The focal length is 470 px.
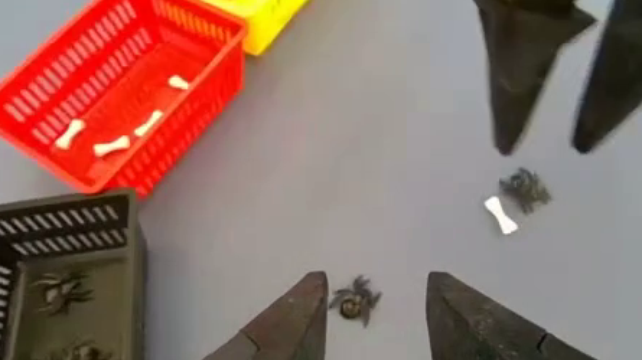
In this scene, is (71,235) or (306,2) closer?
(71,235)

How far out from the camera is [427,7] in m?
0.397

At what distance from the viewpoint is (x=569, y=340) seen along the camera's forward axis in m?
0.265

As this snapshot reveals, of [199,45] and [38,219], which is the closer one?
[38,219]

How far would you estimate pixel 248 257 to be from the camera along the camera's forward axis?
298 millimetres

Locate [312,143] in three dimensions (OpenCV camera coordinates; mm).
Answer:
(-6, -26, 338)

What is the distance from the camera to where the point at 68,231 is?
0.281 metres

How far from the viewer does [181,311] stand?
0.928ft

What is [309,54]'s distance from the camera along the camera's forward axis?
0.378 m

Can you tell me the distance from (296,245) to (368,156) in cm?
8.2

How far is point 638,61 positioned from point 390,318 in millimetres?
179

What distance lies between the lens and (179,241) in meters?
0.306

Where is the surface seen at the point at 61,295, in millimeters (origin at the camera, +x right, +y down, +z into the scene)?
(-163, 73, 285)

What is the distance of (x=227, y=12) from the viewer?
0.323 m

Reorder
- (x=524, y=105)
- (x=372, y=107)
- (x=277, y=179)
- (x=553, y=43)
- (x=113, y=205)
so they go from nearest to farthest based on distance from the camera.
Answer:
1. (x=553, y=43)
2. (x=524, y=105)
3. (x=113, y=205)
4. (x=277, y=179)
5. (x=372, y=107)

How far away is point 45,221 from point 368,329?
20.1cm

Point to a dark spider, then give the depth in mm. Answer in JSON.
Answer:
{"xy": [527, 189], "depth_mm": 312}

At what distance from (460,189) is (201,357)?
0.651 ft
